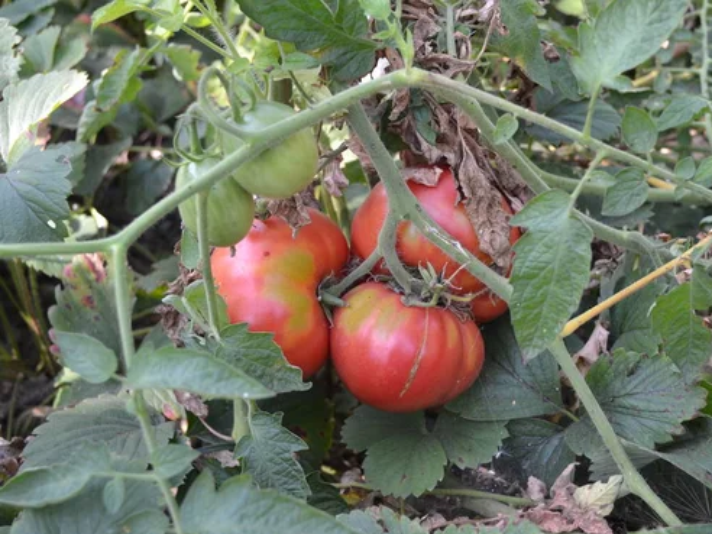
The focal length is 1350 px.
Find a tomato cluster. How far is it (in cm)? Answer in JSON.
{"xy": [369, 310], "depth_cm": 71.5}
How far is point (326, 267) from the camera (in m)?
0.737
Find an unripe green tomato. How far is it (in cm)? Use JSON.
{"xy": [278, 158], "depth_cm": 60.0}
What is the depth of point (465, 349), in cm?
72.3
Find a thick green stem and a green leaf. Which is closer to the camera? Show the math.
Thick green stem: pixel (413, 209), depth ~ 68.0 cm
Green leaf: pixel (253, 515), depth ~ 53.7 cm
Compare the depths: 53.7 < 68.0
Answer: green leaf
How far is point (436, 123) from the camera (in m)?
0.718
